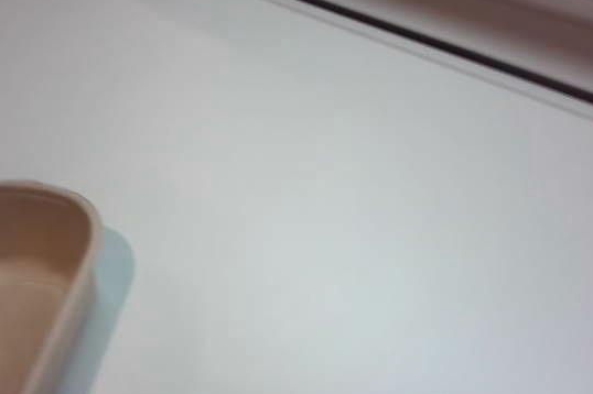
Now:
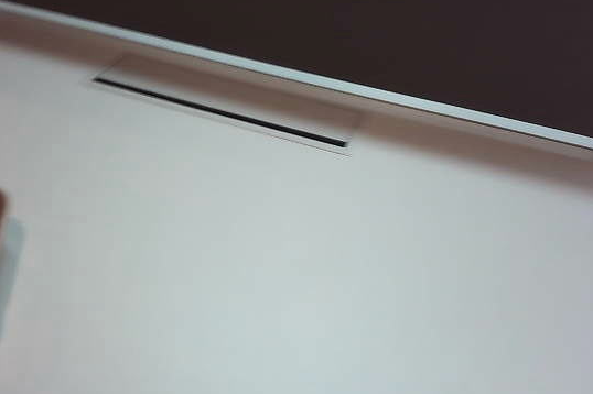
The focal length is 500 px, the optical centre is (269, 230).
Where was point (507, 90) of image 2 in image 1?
out of view
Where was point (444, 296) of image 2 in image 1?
out of view
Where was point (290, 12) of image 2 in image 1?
out of view
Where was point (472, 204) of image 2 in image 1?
out of view
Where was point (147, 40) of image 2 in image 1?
out of view
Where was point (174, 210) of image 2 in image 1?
[386, 265]
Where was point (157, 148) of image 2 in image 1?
[365, 123]
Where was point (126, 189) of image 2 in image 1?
[304, 204]
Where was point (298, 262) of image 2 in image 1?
out of view
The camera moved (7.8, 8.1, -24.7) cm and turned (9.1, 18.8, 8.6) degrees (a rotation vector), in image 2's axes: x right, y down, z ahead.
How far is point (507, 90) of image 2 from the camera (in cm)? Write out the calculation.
Same point in image 1: out of view, so can't triangulate
Depth by eye ≈ 62.7 cm
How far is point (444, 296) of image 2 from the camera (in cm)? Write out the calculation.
Same point in image 1: out of view, so can't triangulate
Depth by eye ≈ 46.0 cm
